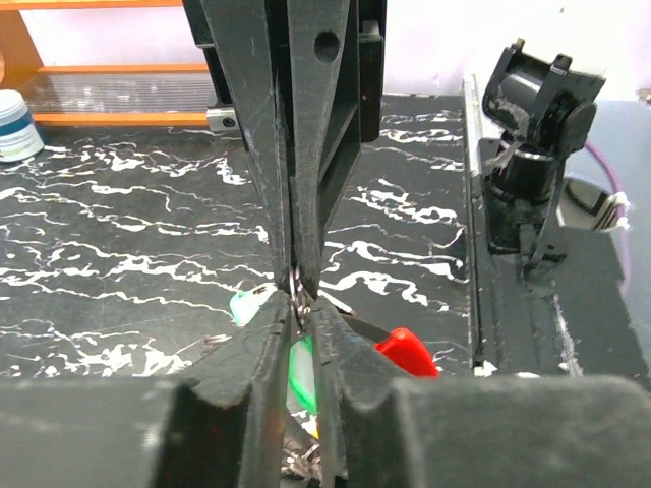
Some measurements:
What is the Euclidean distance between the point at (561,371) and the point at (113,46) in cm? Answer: 74.6 centimetres
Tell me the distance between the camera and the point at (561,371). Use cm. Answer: 33.4 centimetres
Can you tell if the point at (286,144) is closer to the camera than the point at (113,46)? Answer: Yes
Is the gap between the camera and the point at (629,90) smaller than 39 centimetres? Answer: No
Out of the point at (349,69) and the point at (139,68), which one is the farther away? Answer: The point at (139,68)
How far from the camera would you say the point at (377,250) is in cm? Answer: 42.6 centimetres
